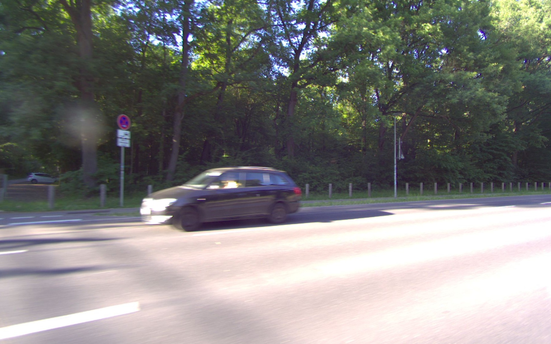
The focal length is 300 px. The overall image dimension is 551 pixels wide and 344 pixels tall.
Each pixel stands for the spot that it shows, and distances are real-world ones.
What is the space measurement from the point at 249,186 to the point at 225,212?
2.92 ft

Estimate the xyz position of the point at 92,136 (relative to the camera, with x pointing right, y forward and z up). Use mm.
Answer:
(-9018, 14726, 1703)

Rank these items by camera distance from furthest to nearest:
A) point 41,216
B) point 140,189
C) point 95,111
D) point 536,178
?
point 536,178 → point 140,189 → point 95,111 → point 41,216

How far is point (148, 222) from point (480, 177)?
31361 mm

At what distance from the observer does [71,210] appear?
10.5 metres

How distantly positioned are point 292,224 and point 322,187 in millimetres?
1753

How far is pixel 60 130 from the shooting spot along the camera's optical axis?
63.2ft

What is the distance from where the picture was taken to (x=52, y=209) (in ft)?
34.8

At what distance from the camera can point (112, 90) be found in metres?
12.8

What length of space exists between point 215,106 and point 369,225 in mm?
17498

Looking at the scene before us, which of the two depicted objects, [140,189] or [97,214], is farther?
[140,189]

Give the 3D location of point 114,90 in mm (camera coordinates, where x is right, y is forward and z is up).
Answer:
(-6790, 12609, 3303)

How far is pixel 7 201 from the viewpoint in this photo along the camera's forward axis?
11888 mm

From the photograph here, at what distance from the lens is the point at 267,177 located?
852cm

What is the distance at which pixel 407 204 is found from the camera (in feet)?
40.4

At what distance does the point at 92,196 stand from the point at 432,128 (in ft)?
104

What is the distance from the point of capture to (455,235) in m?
6.87

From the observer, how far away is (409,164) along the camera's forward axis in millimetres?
26290

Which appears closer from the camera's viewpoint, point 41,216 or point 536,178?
point 41,216

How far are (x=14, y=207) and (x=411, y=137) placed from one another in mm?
30444

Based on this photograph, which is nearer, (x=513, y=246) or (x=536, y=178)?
(x=513, y=246)

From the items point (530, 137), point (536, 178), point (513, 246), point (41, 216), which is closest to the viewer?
point (513, 246)

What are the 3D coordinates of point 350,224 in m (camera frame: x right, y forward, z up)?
(2.01, 7.87, -1.35)
